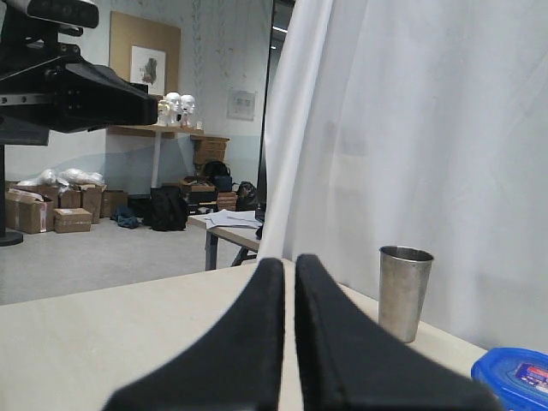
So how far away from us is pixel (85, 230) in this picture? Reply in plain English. In this image, the depth of pixel (85, 230) is roughly 410.9 centimeters.
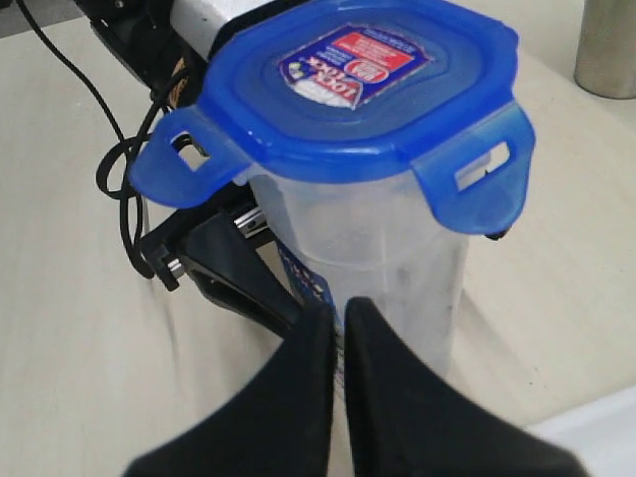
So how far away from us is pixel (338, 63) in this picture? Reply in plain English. In this image, the depth of pixel (338, 63) is roughly 14.1 centimeters.
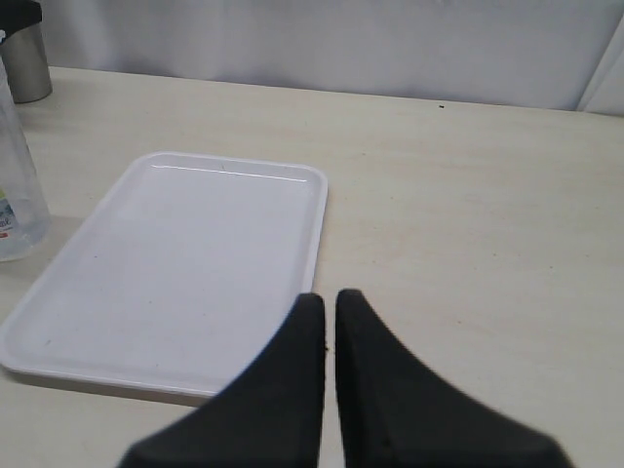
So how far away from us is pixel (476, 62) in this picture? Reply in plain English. In this image, the depth of pixel (476, 62) is roughly 64.6 centimeters.
